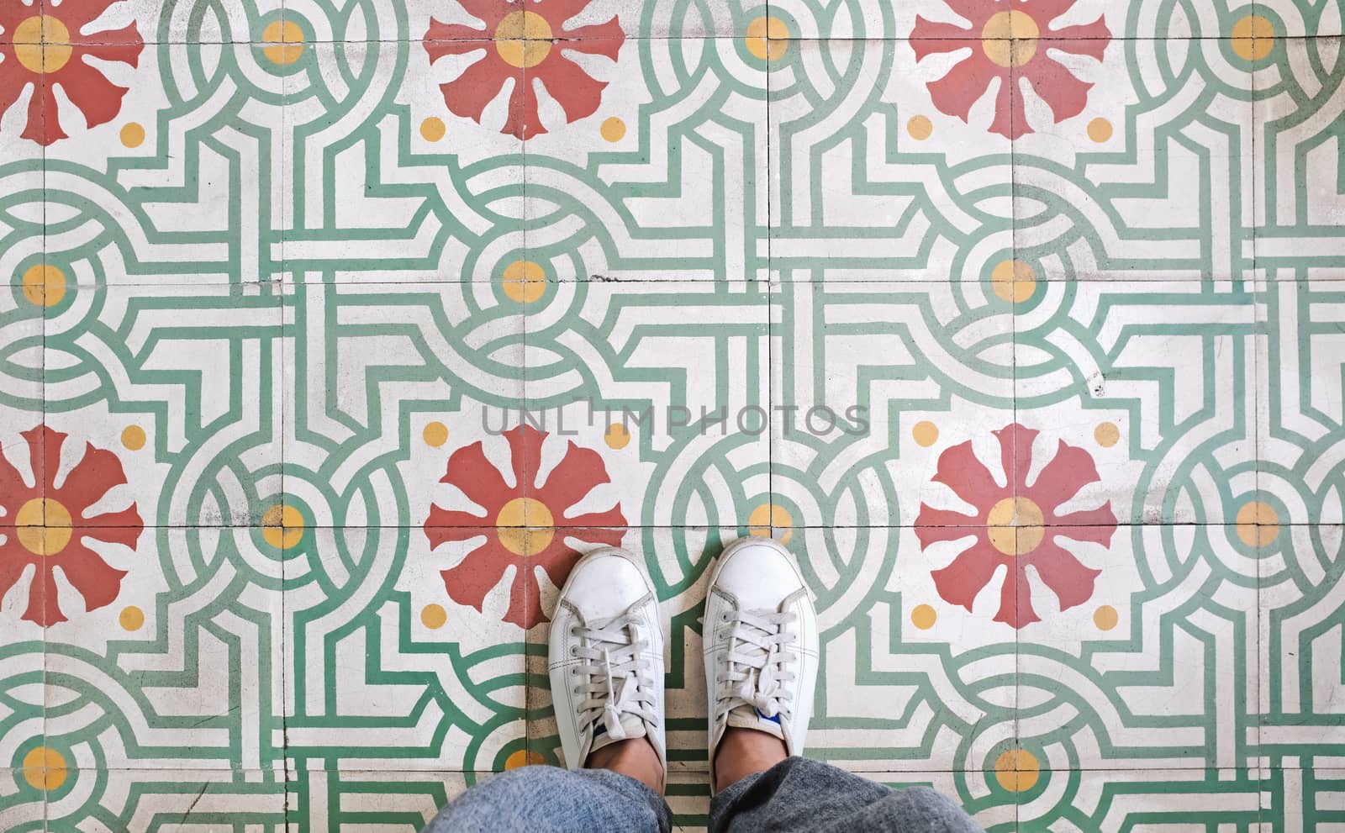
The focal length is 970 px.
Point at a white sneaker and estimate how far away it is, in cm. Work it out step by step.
Location: (760, 644)
Edge pixels: (712, 788), (755, 539)
Apparent span = √((755 − 712)² + (788 − 539)²) = 253 px
Physical span ≈ 21.0 cm
Depth = focal length × physical span ÷ apparent span = 970 × 21.0 ÷ 253 = 80.5 cm
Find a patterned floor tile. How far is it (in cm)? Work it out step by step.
Location: (1134, 160)
Edge pixels: (1113, 39), (1150, 279)
Apparent span = √((1150 − 1113)² + (279 − 39)²) = 243 px
Physical span ≈ 20.3 cm
Depth = focal length × physical span ÷ apparent span = 970 × 20.3 ÷ 243 = 81.0 cm
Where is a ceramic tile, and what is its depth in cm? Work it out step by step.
Location: (649, 161)
Edge pixels: (560, 280), (740, 40)
Apparent span = √((740 − 560)² + (280 − 40)²) = 300 px
Physical span ≈ 25.1 cm
Depth = focal length × physical span ÷ apparent span = 970 × 25.1 ÷ 300 = 81.2 cm
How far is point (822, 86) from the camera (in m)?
0.81
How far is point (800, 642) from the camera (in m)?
0.81
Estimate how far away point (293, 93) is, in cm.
81.5
